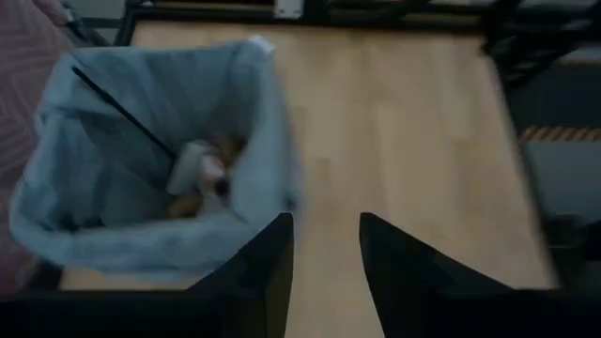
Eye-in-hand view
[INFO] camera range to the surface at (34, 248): 218mm
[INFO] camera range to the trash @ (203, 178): 355mm
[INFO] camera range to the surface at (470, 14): 645mm
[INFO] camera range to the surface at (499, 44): 625mm
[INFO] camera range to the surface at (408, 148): 528mm
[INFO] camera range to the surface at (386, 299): 82mm
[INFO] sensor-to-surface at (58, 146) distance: 256mm
